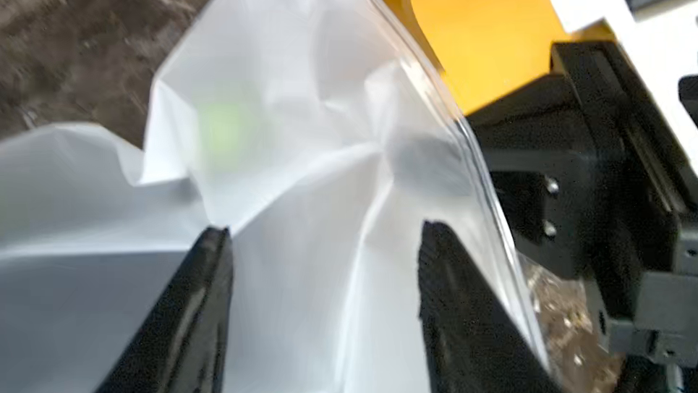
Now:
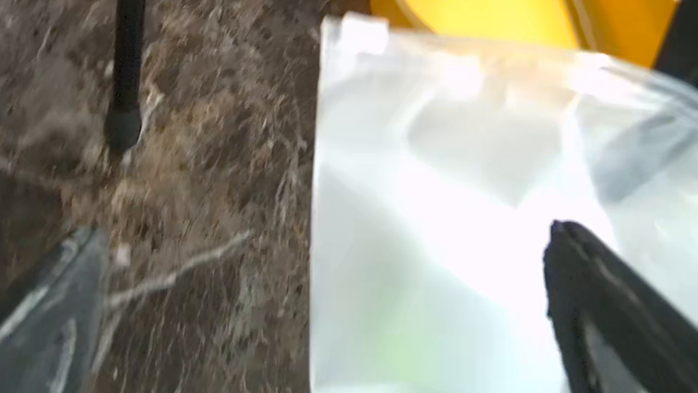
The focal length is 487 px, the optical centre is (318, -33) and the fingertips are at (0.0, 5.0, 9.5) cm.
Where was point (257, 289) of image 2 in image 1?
[170, 41]
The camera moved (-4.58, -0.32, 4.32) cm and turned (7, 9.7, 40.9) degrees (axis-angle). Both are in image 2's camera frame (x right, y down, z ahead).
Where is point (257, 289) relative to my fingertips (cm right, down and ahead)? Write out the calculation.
In image 1: (170, 41)
Lens distortion: small, but non-square pixels can throw off triangulation
Depth ≈ 23.8 cm
Right of the camera ≈ -2.9 cm
Down from the camera ≈ 14.8 cm
Offset = (right, down, depth) − fingertips = (-2.9, 14.8, 23.8) − (0.0, 5.0, 9.5) = (-2.9, 9.8, 14.3) cm
Would closing now pinch that exact spot? no
